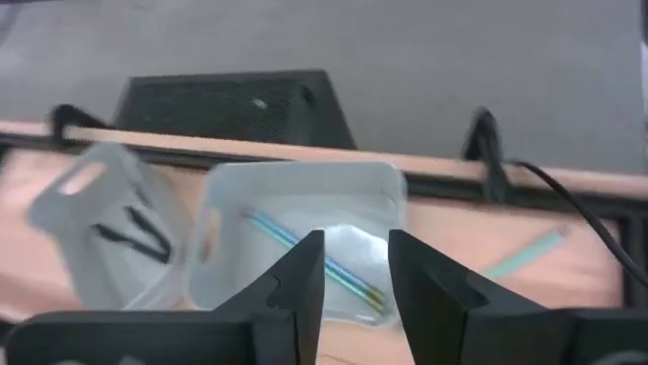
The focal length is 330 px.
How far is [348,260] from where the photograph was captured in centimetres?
34.6

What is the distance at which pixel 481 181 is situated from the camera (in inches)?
12.48

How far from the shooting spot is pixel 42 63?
210.9 centimetres

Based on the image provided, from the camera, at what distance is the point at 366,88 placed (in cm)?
136.3

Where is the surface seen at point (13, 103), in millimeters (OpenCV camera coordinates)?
(-1954, -500, 2039)

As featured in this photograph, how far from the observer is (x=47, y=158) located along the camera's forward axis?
514 millimetres

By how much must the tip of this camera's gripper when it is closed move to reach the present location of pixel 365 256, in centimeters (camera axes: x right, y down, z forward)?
(3.1, 5.7, 23.4)

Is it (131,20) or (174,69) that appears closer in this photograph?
(174,69)

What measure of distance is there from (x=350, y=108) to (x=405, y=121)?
0.23 meters

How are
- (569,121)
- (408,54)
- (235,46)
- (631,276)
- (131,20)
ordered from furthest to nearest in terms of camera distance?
(131,20) > (235,46) > (408,54) > (569,121) > (631,276)

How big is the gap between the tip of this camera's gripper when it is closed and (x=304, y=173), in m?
0.23

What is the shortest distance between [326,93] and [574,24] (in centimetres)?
109.4

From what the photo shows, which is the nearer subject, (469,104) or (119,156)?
(119,156)

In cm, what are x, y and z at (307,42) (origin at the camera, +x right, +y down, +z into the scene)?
(-8.3, -66.7, 154.3)

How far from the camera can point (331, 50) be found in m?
1.48

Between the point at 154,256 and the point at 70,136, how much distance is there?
0.26 m

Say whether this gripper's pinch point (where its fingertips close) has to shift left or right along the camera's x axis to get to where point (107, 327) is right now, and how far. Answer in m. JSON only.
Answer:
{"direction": "left", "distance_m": 0.034}

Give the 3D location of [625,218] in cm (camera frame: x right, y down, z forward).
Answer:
(26.1, 3.0, 28.2)

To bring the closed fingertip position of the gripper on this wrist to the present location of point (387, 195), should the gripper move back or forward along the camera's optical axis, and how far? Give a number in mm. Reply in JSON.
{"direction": "forward", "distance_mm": 240}

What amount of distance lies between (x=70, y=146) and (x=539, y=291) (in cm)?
63.4

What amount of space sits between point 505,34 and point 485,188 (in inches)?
49.87

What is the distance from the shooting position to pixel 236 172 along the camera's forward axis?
337mm

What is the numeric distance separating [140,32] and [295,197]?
6.870 ft

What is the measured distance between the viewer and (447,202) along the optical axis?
0.34 m

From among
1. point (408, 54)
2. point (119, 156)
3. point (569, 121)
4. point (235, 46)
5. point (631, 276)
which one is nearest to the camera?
point (631, 276)

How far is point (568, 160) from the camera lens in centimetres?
106.5

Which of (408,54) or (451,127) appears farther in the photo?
(408,54)
